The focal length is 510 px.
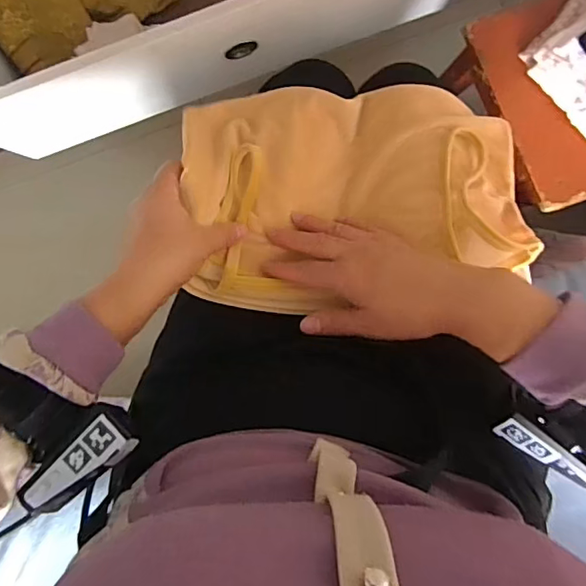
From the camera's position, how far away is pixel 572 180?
0.53 meters

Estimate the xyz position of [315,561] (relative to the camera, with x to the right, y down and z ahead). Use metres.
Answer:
(0.007, 0.097, 0.219)

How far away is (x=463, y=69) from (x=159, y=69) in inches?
14.49

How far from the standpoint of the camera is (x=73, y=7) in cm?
54.5

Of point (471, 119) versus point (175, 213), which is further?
point (471, 119)

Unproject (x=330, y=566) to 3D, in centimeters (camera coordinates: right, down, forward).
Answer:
(1.3, 9.7, 21.7)

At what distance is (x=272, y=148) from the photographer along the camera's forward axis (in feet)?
1.45

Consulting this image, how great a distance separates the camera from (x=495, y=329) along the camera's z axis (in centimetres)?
33.2

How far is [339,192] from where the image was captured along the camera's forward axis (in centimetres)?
45.7

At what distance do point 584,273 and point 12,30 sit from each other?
690 mm

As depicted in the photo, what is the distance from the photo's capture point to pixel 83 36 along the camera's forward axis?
568 millimetres

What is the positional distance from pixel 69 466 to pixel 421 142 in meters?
0.36

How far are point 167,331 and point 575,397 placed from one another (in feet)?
1.05

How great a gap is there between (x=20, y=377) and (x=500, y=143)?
0.42 metres

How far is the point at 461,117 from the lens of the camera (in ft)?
1.48

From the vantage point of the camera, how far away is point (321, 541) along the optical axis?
0.23 m

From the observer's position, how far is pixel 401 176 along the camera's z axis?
44.2cm

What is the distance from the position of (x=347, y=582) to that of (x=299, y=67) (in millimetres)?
452

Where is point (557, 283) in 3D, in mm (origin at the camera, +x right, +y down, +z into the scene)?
(268, -20, 548)

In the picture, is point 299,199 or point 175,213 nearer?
point 175,213
